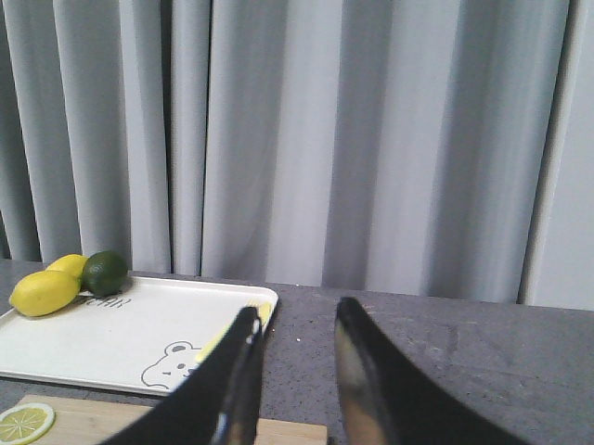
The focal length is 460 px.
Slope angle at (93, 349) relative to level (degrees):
1
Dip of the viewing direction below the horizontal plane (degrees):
19
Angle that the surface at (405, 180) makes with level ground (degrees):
90
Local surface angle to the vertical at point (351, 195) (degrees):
2
